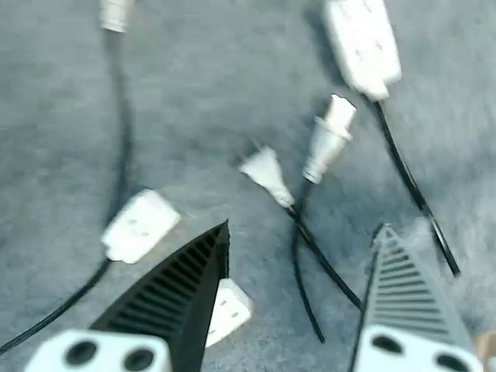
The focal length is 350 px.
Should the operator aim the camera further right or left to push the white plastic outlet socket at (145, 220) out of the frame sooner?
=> right
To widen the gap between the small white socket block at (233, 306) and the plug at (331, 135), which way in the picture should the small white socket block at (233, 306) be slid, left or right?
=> left
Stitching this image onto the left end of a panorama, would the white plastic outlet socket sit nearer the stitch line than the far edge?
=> no
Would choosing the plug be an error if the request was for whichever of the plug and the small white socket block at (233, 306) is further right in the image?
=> no
